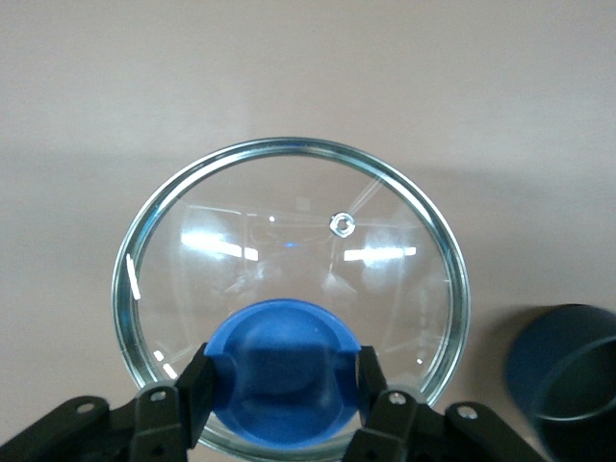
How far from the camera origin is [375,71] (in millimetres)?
383

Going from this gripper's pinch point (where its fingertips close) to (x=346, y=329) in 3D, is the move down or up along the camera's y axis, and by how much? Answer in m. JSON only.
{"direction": "up", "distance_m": 0.028}

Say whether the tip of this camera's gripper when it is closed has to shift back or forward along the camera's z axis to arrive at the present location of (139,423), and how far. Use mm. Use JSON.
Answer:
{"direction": "back", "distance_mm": 66}

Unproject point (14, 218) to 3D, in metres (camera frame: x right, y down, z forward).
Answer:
(-0.347, -0.019, 0.434)

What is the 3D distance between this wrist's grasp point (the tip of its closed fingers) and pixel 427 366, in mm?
103

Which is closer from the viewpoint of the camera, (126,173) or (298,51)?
(298,51)

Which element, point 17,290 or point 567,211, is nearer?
point 567,211

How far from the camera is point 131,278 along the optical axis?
0.575ft

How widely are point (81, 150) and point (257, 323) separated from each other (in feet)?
1.269

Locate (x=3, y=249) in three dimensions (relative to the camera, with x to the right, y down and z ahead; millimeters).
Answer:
(-368, 17, 442)

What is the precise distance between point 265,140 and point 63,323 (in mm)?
434

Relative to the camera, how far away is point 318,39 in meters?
0.379

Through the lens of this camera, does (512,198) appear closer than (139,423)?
No

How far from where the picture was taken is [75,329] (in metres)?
0.460

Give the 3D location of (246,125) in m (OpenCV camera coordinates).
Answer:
(-0.069, -0.118, 0.400)

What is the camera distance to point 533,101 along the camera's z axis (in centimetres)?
38.2

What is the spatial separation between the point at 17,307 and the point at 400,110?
0.512 m

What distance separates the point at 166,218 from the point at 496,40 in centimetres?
36.1

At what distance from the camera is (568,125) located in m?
0.385

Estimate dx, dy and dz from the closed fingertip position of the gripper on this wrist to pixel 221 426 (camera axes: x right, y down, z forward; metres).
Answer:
(-0.035, 0.035, 0.024)

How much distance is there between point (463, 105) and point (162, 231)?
0.320 metres

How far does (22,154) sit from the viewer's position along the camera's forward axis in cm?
41.7

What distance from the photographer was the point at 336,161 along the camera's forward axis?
17.4 cm

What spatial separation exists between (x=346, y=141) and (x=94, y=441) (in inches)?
13.77

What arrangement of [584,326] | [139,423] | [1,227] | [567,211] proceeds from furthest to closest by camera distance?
[1,227]
[567,211]
[584,326]
[139,423]

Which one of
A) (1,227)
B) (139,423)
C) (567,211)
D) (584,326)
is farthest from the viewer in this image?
(1,227)

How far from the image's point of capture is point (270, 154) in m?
0.174
